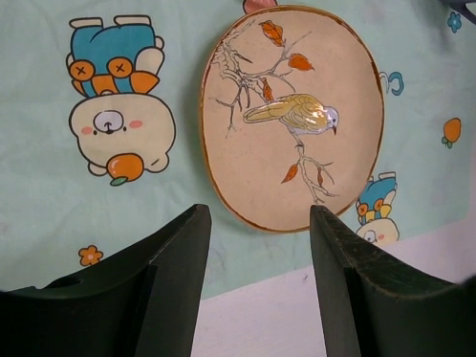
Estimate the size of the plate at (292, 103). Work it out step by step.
True size: about 19.5 cm
Opposite edges: (292, 6), (292, 232)
Size in pixels = 232 - 6 = 226 px
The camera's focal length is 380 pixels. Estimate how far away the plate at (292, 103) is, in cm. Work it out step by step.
Distance from the camera = focal length * true size / size in pixels = 380 * 19.5 / 226 = 32.8 cm
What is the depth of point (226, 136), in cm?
30.7
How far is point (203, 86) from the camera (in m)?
0.282
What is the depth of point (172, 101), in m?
0.286
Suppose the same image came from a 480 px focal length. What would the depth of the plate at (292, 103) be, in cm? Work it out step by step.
Distance from the camera = focal length * true size / size in pixels = 480 * 19.5 / 226 = 41.4 cm
